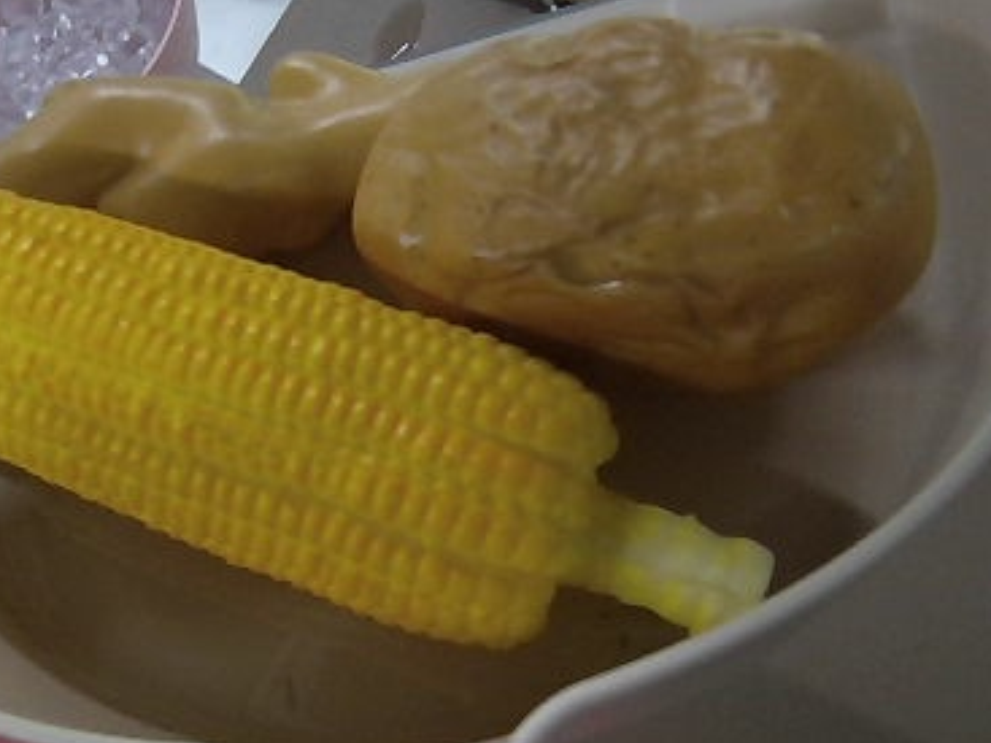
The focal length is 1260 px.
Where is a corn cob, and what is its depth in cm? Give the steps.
Position in the image: (371, 452)
Edges: (173, 536), (266, 265)
Apparent span = √((266 − 173)² + (536 − 265)²) = 287 px
True span ≈ 4.0 cm
Distance = focal length × true span ÷ apparent span = 1260 × 4.0 ÷ 287 = 17.6 cm
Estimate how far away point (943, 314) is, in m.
0.186
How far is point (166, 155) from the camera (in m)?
0.195
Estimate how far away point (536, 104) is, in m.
0.170
